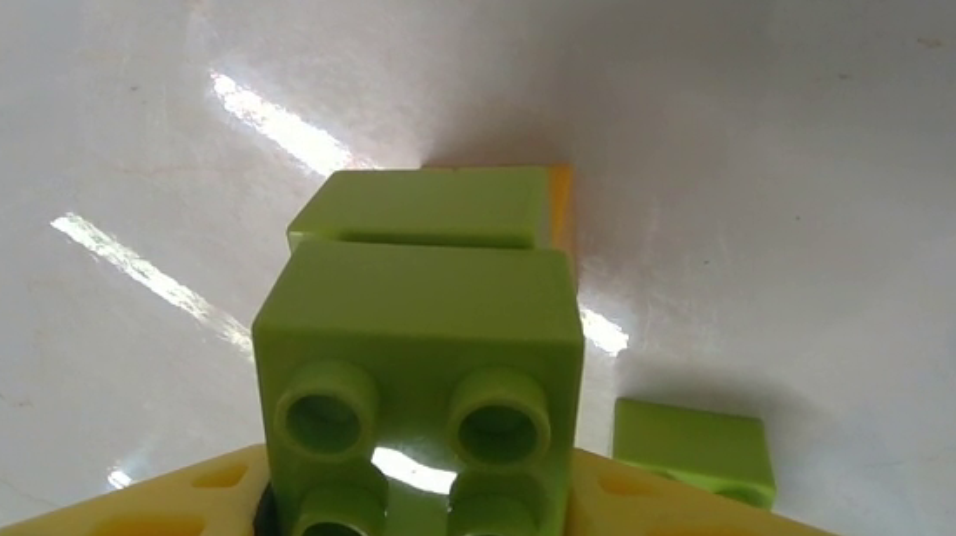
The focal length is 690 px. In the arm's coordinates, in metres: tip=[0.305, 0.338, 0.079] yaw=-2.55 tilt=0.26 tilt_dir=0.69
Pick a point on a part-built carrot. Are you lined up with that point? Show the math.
Part-built carrot: at (434, 209)
Where the gripper would land: (422, 474)
Gap right in the picture ≈ -0.002 m
Gap up in the picture ≈ 0.035 m
Picture right, in the arm's axes = (cos(yaw), sin(yaw)) = (cos(-2.55), sin(-2.55)) = (-0.830, -0.558)
Picture up, in the arm's axes = (-sin(yaw), cos(yaw)) = (0.558, -0.830)
Move = gap right × picture right + gap up × picture up = -0.002 × (-0.830, -0.558) + 0.035 × (0.558, -0.830) = (0.021, -0.028) m
Target = tip + move = (0.305, 0.338) + (0.021, -0.028) = (0.326, 0.310) m
Distance to move = √(0.021² + (-0.028)²) = 0.035 m
Lined up (within 0.02 m)? 0.035 ≥ 0.02, so no
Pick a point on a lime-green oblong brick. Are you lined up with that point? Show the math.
Lime-green oblong brick: at (420, 354)
Where the gripper would land: (422, 474)
Gap right in the picture ≈ 0.003 m
Gap up in the picture ≈ 0.032 m
Picture right, in the arm's axes = (cos(yaw), sin(yaw)) = (cos(-2.55), sin(-2.55)) = (-0.830, -0.558)
Picture up, in the arm's axes = (-sin(yaw), cos(yaw)) = (0.558, -0.830)
Move = gap right × picture right + gap up × picture up = 0.003 × (-0.830, -0.558) + 0.032 × (0.558, -0.830) = (0.015, -0.028) m
Target = tip + move = (0.305, 0.338) + (0.015, -0.028) = (0.320, 0.310) m
Distance to move = √(0.015² + (-0.028)²) = 0.032 m
Lined up (within 0.02 m)? 0.032 ≥ 0.02, so no
